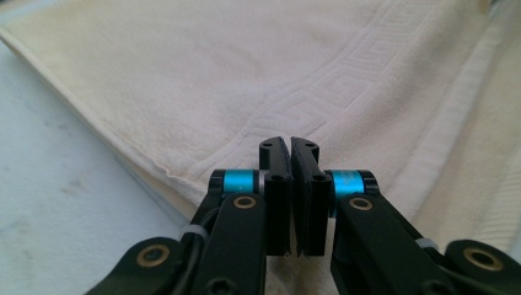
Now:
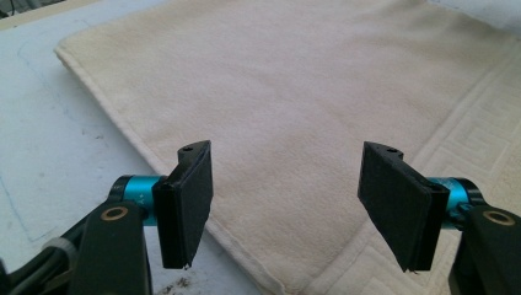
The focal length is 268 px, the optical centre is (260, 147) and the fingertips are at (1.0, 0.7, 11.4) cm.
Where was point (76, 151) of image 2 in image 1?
[40, 143]
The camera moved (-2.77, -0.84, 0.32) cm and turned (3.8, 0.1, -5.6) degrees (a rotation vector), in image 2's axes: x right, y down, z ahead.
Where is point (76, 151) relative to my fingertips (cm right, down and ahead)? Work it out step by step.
In image 1: (40, 143)
Lens distortion: small
Corrected for the turn = (40, 143) rotated by (-3.8, -0.1, 5.6) degrees = (40, 139)
Parallax in x = 40 - 76 = -36 px
Pixels from centre = 40 - 260 = -220 px
Depth = (focal length * move right - pixels from centre * move ahead) / parallax = (268 * (-2.77) - (-220) * 0.32) / (-36) = (-742.36 - (-70.4)) / (-36) = -671.96 / (-36) = 18.7 cm
Right of the camera: about -13.0 cm
Down from the camera: about 0.3 cm
Offset = (right, down, depth) - fingertips = (-13.0, 0.3, 18.7) - (1.0, 0.7, 11.4) = (-14.0, -0.4, 7.3) cm
Between the fingers? no
